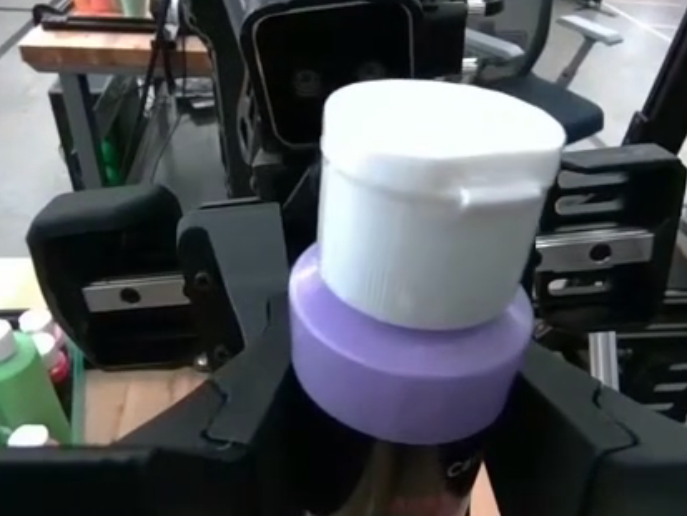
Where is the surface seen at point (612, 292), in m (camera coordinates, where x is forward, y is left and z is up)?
(0.170, -0.085, -0.011)

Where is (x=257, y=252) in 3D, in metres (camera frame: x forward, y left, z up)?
(0.137, 0.022, 0.001)

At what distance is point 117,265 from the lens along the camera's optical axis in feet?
0.537

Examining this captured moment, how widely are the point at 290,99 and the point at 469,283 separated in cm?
10.7

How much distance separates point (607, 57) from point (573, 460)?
163.03 inches

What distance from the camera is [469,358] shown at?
6.7cm

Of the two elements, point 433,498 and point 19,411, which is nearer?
point 433,498

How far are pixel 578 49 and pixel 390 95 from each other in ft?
10.509

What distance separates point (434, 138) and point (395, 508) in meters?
0.054

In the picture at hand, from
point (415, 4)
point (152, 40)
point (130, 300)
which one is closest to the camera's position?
point (415, 4)

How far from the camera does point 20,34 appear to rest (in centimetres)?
370.6

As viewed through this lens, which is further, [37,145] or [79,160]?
[37,145]

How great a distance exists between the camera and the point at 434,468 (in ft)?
0.247

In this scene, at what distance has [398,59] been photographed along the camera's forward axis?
0.493 feet

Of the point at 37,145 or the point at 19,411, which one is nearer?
the point at 19,411

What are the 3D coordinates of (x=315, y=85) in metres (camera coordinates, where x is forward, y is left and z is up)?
(0.152, 0.008, 0.049)

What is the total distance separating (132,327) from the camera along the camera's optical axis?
174mm

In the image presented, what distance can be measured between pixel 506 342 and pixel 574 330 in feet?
0.386

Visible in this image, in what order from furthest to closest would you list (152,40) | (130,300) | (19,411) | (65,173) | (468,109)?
(65,173) → (152,40) → (19,411) → (130,300) → (468,109)

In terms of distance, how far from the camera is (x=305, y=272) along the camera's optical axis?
0.074m

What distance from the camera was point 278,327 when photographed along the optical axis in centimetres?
9.8

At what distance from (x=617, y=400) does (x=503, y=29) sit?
2356 millimetres

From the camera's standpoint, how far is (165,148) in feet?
7.820
